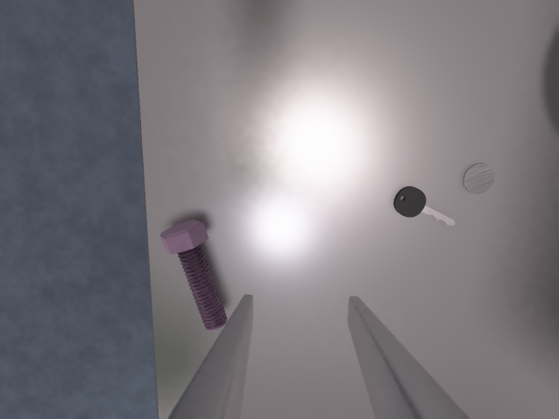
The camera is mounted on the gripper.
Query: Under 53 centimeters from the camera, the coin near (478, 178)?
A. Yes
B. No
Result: A
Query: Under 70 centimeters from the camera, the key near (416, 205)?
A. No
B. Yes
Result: B
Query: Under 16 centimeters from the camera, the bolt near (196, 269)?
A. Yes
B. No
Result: B
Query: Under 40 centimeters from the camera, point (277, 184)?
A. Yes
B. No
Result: A
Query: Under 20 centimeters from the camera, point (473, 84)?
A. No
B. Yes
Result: A
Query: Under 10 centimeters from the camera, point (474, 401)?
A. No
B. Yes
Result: A
